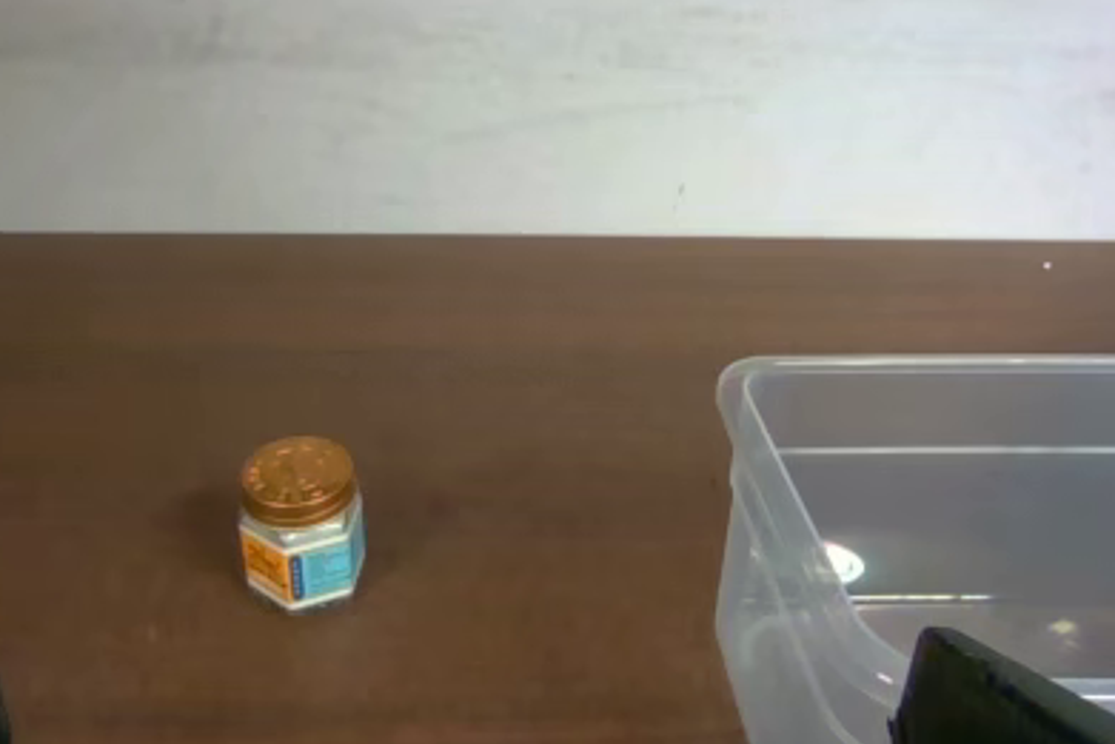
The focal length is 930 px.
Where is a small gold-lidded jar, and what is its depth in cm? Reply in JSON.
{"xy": [303, 505], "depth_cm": 31.7}
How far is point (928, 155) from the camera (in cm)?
61.3
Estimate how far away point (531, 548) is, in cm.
36.6
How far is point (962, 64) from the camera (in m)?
0.584
